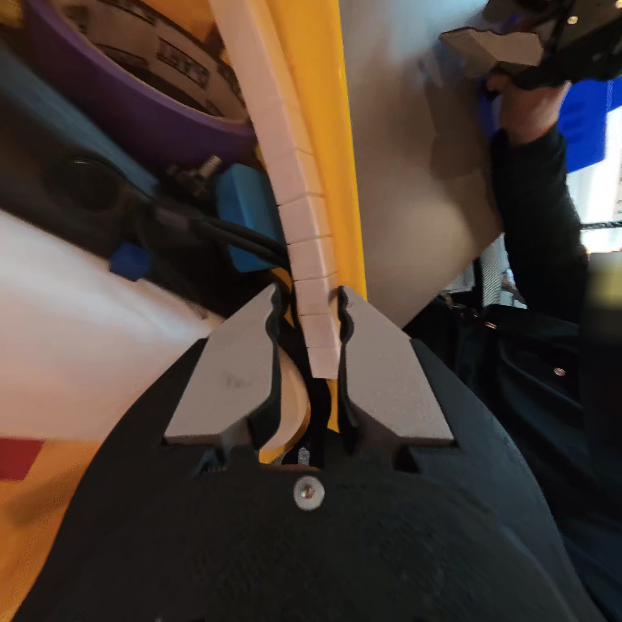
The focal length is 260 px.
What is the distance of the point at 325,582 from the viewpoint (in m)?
0.040

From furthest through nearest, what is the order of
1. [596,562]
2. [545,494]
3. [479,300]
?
[479,300] > [545,494] > [596,562]

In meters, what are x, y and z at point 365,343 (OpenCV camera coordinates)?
(0.019, 0.011, 0.092)

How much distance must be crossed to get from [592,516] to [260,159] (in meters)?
0.531

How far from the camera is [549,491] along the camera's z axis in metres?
0.348

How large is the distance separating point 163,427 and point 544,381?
0.557 m

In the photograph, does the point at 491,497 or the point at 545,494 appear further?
the point at 545,494

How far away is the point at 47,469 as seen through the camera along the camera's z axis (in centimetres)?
14.6

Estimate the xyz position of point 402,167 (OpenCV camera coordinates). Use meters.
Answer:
(0.104, -0.164, 0.298)

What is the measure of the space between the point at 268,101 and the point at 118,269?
9.7 cm

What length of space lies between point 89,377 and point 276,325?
0.228 ft

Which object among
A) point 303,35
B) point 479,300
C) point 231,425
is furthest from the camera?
point 479,300

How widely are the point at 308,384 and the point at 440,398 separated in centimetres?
11.7

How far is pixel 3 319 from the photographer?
0.072 meters

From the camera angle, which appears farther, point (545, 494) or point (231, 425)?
point (545, 494)

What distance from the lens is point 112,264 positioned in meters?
0.104

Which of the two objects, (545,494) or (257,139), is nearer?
(257,139)

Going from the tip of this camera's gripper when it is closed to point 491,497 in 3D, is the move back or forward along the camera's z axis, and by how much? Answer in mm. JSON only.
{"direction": "back", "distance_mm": 100}

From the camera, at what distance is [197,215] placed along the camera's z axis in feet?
0.375

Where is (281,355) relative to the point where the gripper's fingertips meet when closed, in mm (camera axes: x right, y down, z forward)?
(-19, 44, 19)

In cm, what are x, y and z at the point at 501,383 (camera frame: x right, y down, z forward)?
(31.2, 11.8, 42.6)

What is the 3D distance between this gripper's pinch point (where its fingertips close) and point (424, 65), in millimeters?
322

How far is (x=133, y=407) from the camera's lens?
0.069 meters

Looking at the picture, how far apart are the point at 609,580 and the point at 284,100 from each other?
52.6cm

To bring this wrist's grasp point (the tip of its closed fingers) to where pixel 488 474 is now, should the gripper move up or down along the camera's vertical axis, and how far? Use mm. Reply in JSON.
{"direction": "down", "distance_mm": 50}

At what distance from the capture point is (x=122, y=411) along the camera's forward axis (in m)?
0.107

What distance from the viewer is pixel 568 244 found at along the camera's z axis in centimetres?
43.8
